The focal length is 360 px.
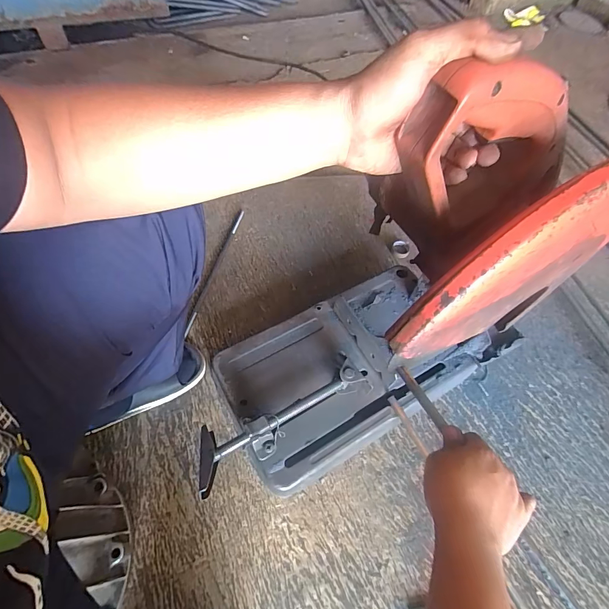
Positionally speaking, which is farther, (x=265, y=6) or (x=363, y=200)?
(x=265, y=6)

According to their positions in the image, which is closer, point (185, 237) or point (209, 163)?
point (209, 163)

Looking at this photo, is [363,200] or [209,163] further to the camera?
[363,200]

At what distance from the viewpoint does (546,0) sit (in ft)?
4.69

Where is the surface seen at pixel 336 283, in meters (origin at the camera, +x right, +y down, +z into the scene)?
(0.070, -0.046, 0.798)

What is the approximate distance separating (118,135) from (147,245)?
0.361 ft

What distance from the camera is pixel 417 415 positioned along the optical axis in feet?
2.20

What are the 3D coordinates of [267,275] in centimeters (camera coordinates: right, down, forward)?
(-8.1, -6.5, 80.2)

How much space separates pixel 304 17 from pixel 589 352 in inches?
60.97

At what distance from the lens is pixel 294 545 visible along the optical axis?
1.849ft

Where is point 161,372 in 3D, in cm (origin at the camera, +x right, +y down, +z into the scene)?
(-23.2, 11.1, 59.0)

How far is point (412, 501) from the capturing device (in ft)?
1.97

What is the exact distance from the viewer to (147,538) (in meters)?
0.56

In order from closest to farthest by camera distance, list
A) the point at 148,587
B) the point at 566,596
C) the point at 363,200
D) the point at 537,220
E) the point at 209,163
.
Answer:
the point at 537,220, the point at 209,163, the point at 566,596, the point at 148,587, the point at 363,200

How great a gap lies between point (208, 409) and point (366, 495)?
30.7 centimetres

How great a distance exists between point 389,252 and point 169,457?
0.62m

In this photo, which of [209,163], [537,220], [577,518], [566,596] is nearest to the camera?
[537,220]

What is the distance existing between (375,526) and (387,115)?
591 mm

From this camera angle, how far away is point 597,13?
4.568ft

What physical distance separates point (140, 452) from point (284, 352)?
29.5 centimetres

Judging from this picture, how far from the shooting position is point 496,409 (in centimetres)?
68.7

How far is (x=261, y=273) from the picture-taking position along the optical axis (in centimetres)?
80.4

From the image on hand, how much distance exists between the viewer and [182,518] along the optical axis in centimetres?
57.3
